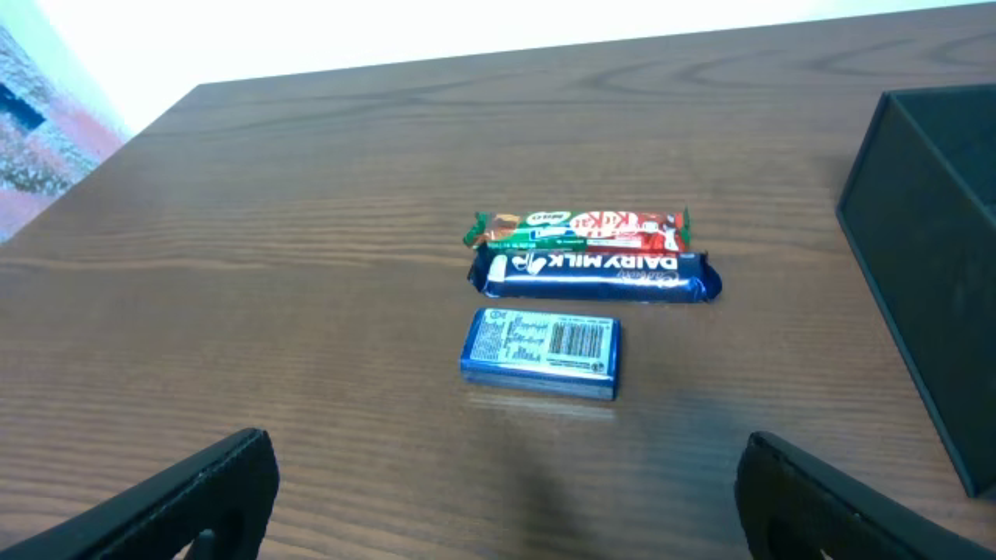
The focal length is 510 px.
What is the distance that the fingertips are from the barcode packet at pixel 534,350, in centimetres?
approx 15.6 centimetres
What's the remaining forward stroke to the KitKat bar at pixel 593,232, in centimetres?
Close to 22.0 centimetres.
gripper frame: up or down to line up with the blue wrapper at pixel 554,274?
In the gripper's own frame, the vertical direction toward the blue wrapper at pixel 554,274 is down.
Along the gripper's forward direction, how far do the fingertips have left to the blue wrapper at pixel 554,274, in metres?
0.195 metres in the pointing direction.
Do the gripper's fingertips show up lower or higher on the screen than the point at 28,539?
The gripper's fingertips are higher in the picture.
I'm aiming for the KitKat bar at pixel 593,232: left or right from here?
Right.
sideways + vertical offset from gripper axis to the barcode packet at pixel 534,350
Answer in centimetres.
It's 1.6 centimetres to the right and 7.0 centimetres down.
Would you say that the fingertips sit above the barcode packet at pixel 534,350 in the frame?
No.
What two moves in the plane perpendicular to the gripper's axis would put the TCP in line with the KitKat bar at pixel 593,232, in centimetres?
The alignment correction needed for the KitKat bar at pixel 593,232 in gripper coordinates is 5.6 centimetres to the right and 3.8 centimetres down.
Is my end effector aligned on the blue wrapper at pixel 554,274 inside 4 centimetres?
no
